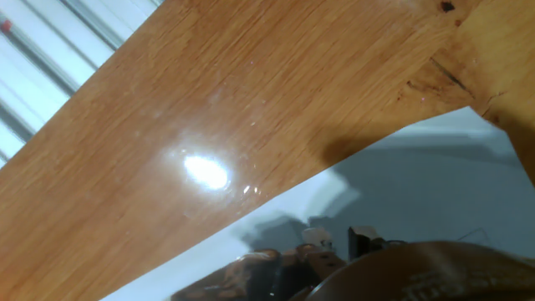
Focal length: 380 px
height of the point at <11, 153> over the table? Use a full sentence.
The point at <11, 153> is 0.0 inches above the table.

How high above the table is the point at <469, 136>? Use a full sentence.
The point at <469, 136> is 0.7 inches above the table.

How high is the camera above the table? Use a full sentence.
The lens's height over the table is 10.4 inches.

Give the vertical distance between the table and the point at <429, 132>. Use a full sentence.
Relative to the table, the height of the point at <429, 132> is 0.7 inches.

